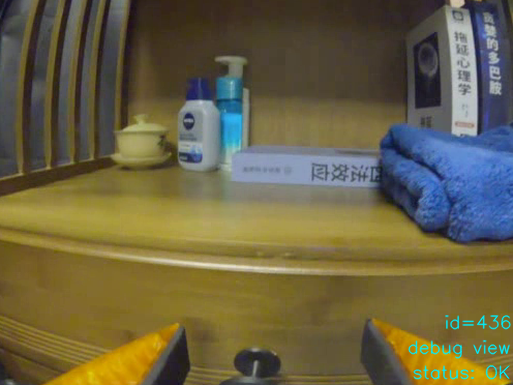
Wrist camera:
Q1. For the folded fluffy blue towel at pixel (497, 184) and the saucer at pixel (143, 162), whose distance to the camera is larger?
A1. the saucer

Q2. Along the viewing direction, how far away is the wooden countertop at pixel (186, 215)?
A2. 23.1 centimeters

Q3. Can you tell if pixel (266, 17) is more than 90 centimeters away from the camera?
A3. no

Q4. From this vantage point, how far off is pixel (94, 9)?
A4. 38.9 centimeters

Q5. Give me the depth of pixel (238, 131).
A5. 45.5 centimeters

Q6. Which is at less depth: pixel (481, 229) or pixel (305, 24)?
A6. pixel (481, 229)

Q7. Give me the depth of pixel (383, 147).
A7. 31.6 centimeters

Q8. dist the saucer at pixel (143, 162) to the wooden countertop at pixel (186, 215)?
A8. 25.3 centimeters

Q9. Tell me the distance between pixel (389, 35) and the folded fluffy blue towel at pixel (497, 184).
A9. 43.2 centimeters

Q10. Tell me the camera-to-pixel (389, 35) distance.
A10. 46.7 centimeters

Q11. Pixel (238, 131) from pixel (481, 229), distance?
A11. 35.4 centimeters

